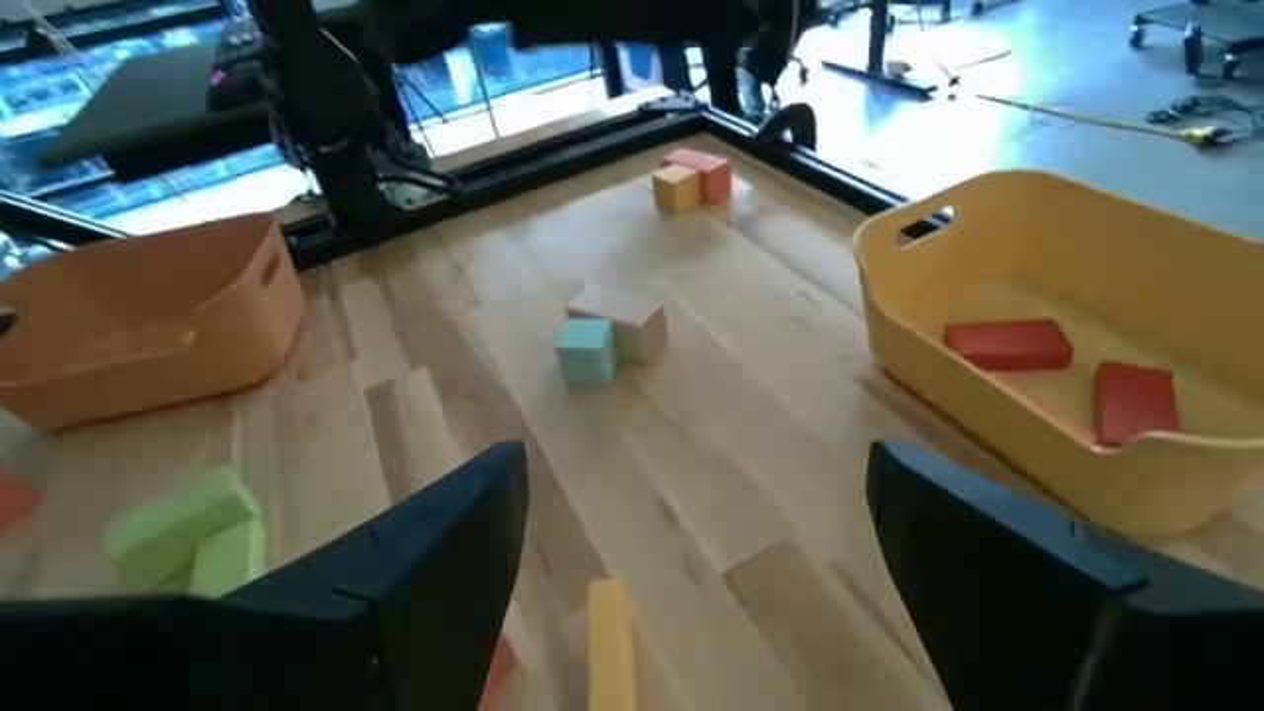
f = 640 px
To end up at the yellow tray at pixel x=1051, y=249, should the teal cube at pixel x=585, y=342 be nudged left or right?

right

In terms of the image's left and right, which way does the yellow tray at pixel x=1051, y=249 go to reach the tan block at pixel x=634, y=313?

left

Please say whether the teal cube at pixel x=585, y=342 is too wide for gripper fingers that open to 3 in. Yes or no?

no

